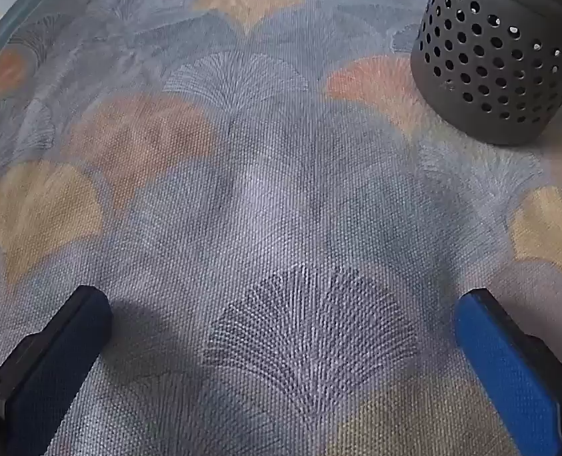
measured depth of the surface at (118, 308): 11.1 cm.
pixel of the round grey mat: No round grey mat in this image.
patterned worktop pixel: (218, 162)
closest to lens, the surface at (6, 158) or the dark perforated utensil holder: The dark perforated utensil holder.
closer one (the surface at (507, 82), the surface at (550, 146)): The surface at (507, 82).
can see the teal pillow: No.
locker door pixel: No locker door in this image.
